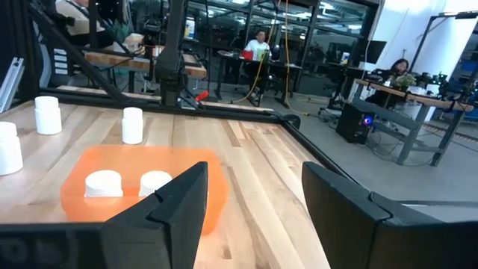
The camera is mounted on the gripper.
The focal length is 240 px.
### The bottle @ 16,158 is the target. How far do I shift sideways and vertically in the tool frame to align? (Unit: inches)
left: 13.6 / down: 4.2

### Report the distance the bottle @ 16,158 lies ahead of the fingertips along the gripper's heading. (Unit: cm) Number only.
23.1

